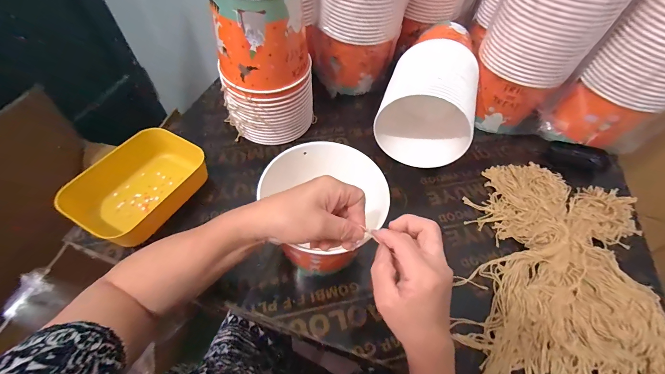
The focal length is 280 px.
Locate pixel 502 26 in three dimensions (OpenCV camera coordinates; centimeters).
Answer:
(29.4, -27.8, 48.9)

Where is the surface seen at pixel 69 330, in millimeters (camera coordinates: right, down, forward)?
(-225, 123, 242)

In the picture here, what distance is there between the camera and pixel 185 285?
31.7 centimetres

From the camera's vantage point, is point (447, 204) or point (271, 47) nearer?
point (271, 47)

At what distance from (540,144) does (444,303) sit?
1.733 feet

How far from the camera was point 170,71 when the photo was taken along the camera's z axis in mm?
1230

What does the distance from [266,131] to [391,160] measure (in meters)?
0.26

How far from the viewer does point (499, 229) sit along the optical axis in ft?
1.59

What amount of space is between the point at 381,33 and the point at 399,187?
0.30 metres

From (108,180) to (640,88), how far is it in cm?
89.1

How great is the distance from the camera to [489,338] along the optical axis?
384 mm

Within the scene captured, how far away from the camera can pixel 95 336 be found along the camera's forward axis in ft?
0.82

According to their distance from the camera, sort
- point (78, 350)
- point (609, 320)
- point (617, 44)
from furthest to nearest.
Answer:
point (617, 44) → point (609, 320) → point (78, 350)

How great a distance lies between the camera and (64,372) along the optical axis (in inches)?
8.50

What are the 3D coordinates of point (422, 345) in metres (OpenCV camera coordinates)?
(0.088, 0.155, 0.276)

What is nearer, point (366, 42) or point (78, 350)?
point (78, 350)

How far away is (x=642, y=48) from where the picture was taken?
1.457ft

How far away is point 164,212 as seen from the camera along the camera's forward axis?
1.440 ft

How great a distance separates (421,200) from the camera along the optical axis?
52.9cm

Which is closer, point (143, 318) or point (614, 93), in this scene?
point (143, 318)

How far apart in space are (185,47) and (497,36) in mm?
1182

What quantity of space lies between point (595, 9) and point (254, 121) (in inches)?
21.50

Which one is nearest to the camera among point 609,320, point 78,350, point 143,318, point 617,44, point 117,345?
point 78,350
